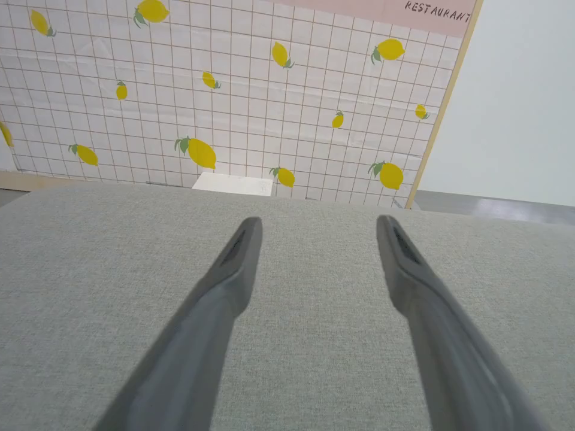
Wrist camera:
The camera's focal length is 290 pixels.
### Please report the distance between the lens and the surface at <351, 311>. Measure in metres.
0.251 meters

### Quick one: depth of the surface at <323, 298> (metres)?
0.261 meters

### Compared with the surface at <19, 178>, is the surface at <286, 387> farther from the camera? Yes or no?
no

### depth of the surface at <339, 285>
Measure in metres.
0.276 meters

